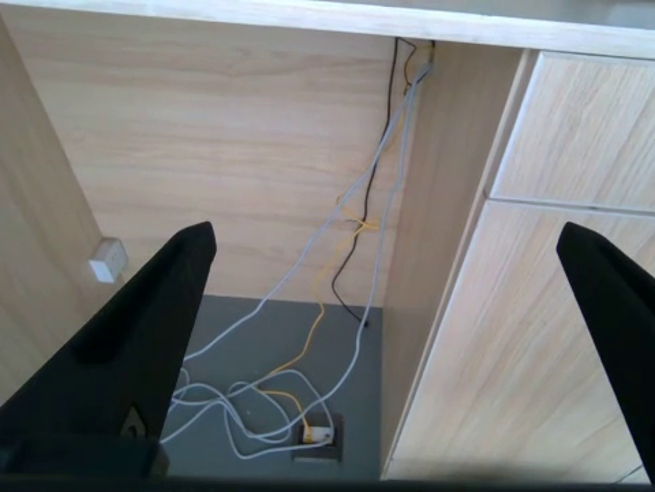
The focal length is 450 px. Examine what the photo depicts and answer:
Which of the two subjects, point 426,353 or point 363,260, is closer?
point 426,353

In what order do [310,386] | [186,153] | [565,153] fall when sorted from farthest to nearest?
[310,386]
[186,153]
[565,153]

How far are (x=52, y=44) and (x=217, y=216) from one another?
0.472 m

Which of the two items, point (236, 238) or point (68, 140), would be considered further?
point (236, 238)

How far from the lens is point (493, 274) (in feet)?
1.387

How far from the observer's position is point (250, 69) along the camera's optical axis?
88.0 cm

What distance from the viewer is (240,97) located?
3.030 feet

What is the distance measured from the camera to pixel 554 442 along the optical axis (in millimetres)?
694

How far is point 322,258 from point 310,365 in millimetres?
286

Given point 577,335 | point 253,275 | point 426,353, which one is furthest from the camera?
point 253,275

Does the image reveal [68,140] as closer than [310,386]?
Yes

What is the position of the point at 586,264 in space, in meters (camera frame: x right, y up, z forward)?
(0.062, -0.005, 0.106)

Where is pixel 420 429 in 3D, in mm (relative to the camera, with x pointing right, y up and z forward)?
(152, -298, 720)

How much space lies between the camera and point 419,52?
0.796 m

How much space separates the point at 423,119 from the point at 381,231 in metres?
0.402

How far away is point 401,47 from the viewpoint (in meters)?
0.806

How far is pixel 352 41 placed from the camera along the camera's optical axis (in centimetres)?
82.1

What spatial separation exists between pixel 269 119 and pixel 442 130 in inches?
18.17

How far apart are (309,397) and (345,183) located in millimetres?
548

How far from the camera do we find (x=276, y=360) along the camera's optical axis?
1.229m

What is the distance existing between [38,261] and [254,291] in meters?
0.540

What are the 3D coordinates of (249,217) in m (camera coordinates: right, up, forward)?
(-0.193, 0.066, 1.147)

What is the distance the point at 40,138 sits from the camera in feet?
3.241
